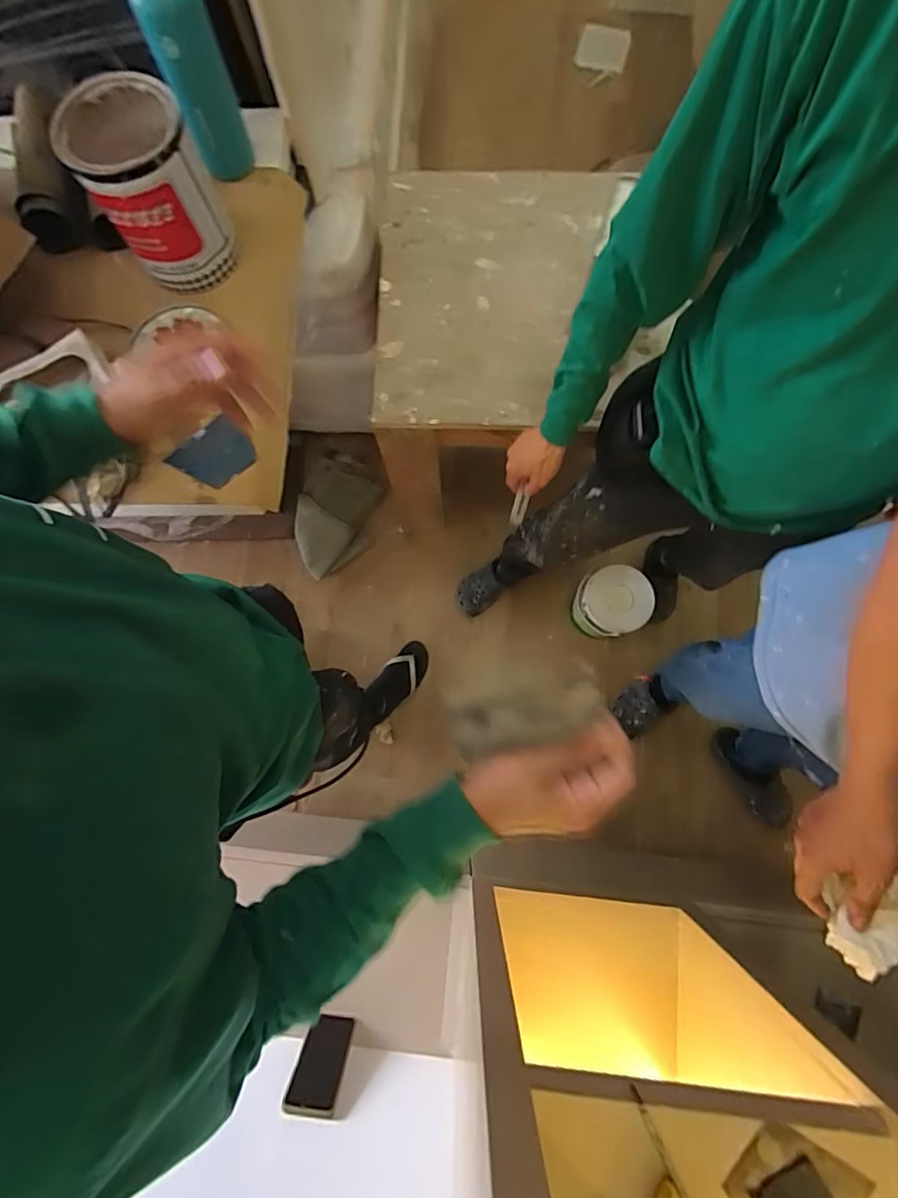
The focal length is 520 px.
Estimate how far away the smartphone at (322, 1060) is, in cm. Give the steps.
Edges: (332, 1015), (305, 1116)
Physical size across the view ≈ 16.9 cm
Size in the image = √((332 − 305)² + (1116 − 1015)²) = 105 px
Depth = focal length × physical size ÷ size in the image = 520 × 16.9 ÷ 105 = 83.7 cm
